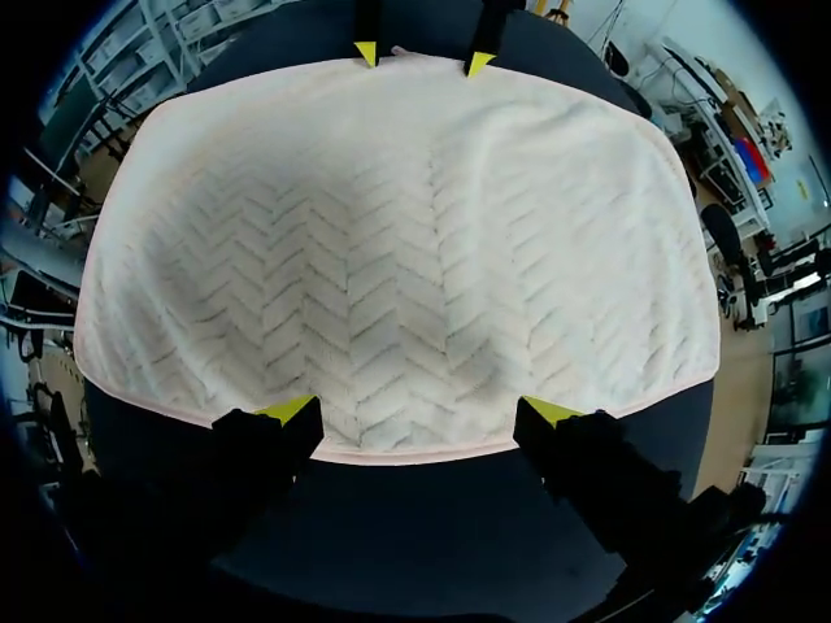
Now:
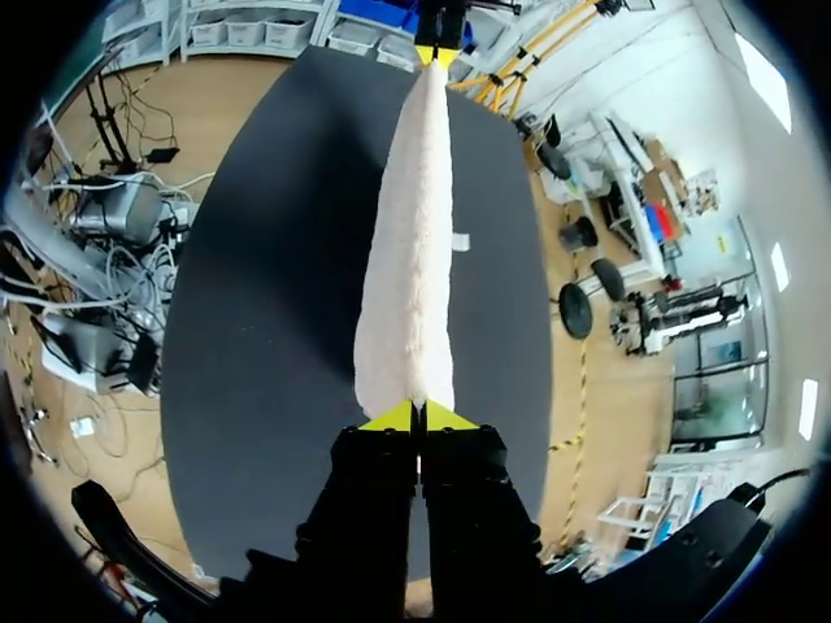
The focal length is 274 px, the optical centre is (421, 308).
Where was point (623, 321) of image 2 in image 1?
[730, 288]
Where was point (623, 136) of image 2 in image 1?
[689, 64]
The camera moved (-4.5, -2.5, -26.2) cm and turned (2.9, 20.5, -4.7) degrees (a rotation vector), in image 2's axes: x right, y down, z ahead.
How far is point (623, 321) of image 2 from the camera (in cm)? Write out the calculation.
In image 1: (730, 288)
Lens distortion: too large to triangulate
Estimated depth ≈ 198.2 cm
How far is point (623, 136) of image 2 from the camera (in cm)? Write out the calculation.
In image 1: (689, 64)
Lens distortion: too large to triangulate
Estimated depth ≈ 135.8 cm
